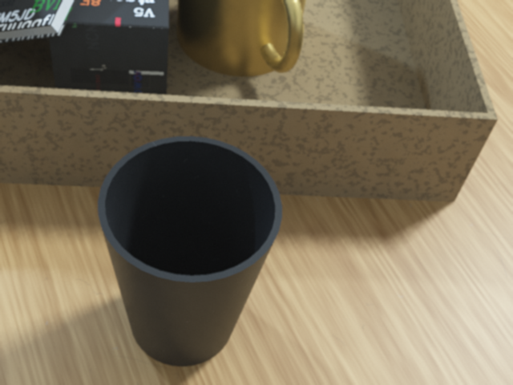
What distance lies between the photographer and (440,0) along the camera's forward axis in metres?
0.494

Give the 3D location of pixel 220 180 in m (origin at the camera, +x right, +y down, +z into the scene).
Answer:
(-0.017, -0.006, 0.350)

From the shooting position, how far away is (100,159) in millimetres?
421

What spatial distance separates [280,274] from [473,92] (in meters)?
0.157

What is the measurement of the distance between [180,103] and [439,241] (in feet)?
0.589

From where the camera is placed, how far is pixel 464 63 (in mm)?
448

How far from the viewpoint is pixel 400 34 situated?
56.3cm

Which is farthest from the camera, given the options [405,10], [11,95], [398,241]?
[405,10]

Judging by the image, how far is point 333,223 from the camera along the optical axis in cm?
44.4

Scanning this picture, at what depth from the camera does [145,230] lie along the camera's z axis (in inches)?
14.36

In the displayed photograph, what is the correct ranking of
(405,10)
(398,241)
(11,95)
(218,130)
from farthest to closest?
(405,10)
(398,241)
(218,130)
(11,95)

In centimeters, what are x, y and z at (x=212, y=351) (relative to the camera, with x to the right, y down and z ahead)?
(-2.2, 8.0, 36.9)

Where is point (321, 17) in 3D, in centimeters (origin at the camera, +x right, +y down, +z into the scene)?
(5.1, -13.5, 56.5)

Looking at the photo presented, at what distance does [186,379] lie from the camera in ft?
1.216

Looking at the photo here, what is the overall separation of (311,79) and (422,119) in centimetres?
13.1

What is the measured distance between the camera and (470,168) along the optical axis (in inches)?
17.36

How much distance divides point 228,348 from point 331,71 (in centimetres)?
23.1

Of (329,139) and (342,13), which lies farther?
(342,13)

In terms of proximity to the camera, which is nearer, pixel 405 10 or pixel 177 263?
pixel 177 263

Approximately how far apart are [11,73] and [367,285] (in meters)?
0.272

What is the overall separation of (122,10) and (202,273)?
156 mm

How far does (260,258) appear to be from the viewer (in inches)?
11.90

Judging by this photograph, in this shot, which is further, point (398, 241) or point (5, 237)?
point (398, 241)
